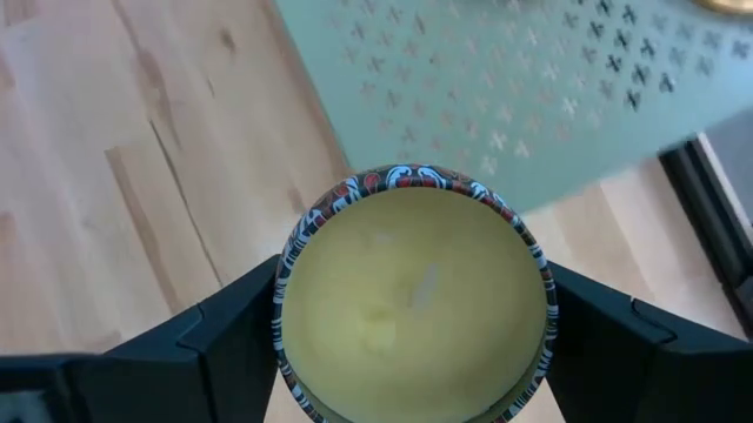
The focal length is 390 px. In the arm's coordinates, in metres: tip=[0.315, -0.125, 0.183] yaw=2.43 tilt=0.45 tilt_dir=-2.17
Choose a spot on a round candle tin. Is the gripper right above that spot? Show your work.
Round candle tin: pixel (414, 294)
Where the gripper would land: (411, 274)
Gap right in the image ~ 0.000 m
Gap up in the image ~ -0.003 m
Image right, in the arm's axes = (cos(yaw), sin(yaw)) = (cos(2.43), sin(2.43)) = (-0.757, 0.653)
Image up, in the arm's axes = (-sin(yaw), cos(yaw)) = (-0.653, -0.757)
Move = gap right * image right + gap up * image up = 0.000 * (-0.757, 0.653) + (-0.003) * (-0.653, -0.757) = (0.002, 0.002) m
Target = tip + move = (0.315, -0.125) + (0.002, 0.002) = (0.317, -0.123) m
Distance to move = sqrt(0.002**2 + 0.002**2) = 0.003 m
Lined up (within 0.02 m)? 0.003 < 0.02, so yes
